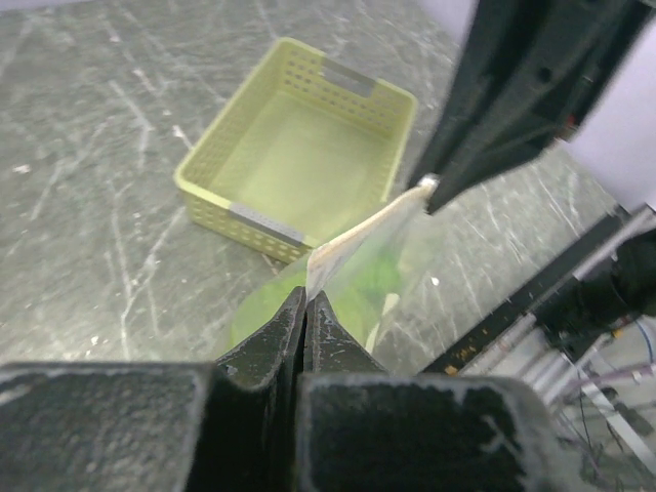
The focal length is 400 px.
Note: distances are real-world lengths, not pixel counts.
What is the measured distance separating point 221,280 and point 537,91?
0.355m

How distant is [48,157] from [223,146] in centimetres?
20.0

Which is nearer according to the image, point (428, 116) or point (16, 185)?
point (16, 185)

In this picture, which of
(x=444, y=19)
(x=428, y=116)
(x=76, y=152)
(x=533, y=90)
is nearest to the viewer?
(x=533, y=90)

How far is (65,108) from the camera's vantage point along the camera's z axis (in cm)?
49.7

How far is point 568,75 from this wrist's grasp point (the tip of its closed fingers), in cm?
15.2

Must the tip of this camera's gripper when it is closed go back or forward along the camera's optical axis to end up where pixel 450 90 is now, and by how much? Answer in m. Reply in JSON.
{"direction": "forward", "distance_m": 0.051}

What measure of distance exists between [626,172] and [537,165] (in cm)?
17.8

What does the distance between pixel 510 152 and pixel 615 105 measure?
0.646 meters

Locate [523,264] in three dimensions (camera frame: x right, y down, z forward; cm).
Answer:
(28.0, 2.3, 56.9)

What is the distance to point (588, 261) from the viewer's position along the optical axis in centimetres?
60.8

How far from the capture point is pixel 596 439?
97.9 cm

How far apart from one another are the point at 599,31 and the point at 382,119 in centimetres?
44.3

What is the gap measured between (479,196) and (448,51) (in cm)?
35.6

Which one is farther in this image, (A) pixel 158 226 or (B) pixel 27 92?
(B) pixel 27 92

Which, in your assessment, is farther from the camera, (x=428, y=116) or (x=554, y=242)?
(x=428, y=116)

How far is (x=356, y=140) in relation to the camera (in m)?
0.598

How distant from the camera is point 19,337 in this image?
0.367 metres

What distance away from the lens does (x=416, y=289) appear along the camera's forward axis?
0.503 m

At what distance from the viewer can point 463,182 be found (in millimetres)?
210

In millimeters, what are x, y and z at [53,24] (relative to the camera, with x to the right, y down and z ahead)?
(-383, -315, 557)

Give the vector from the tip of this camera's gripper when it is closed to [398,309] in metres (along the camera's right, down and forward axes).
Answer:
(0.084, 0.054, 0.333)

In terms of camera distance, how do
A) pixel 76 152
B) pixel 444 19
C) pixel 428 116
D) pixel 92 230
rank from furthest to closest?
pixel 444 19 > pixel 428 116 > pixel 76 152 > pixel 92 230

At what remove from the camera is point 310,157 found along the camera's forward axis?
22.02 inches

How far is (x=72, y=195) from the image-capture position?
445 mm

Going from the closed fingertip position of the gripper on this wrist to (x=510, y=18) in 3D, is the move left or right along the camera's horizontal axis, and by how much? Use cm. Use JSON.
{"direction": "right", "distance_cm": 8.0}

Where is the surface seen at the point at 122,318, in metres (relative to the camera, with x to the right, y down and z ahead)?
(-0.204, 0.069, 0.398)
